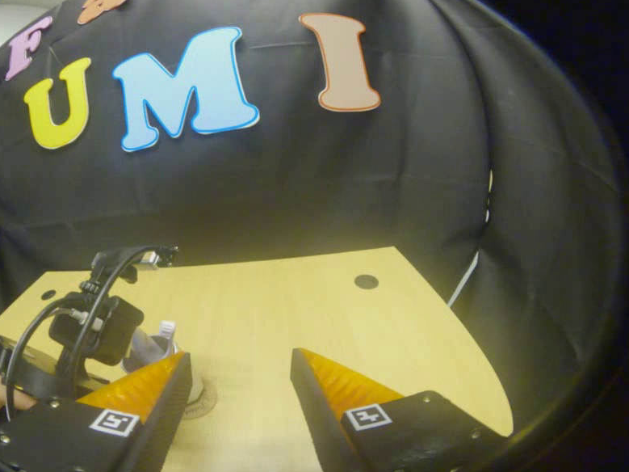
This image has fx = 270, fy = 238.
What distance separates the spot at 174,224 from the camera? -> 591 mm
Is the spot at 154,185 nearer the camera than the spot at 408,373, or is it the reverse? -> The spot at 408,373
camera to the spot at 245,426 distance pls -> 245 mm
